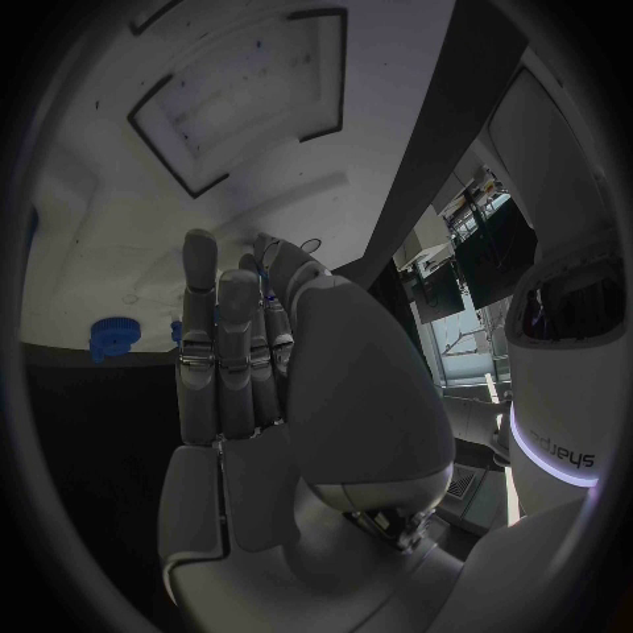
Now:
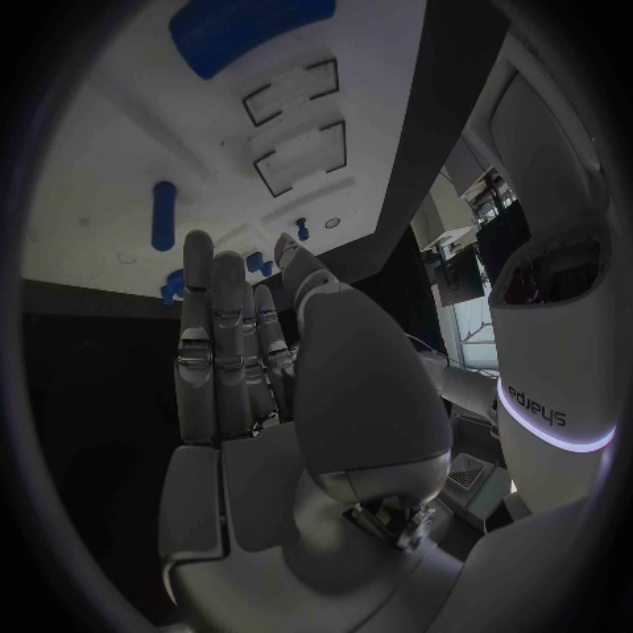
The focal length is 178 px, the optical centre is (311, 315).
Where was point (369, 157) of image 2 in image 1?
[374, 137]
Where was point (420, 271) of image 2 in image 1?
[398, 289]
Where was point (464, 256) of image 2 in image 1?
[441, 273]
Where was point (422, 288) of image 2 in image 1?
[402, 306]
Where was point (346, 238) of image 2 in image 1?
[327, 265]
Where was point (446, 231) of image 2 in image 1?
[423, 250]
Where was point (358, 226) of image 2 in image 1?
[344, 249]
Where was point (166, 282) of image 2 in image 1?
[92, 333]
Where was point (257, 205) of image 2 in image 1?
[184, 217]
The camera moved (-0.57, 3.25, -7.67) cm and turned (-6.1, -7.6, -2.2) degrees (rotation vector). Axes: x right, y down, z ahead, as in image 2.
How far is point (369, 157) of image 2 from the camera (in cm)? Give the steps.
Same point in image 1: (374, 137)
Lens distortion: too large to triangulate
Estimated depth ≈ 14.5 cm
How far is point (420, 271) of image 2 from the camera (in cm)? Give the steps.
Same point in image 1: (398, 289)
Lens distortion: too large to triangulate
Estimated depth ≈ 134.0 cm
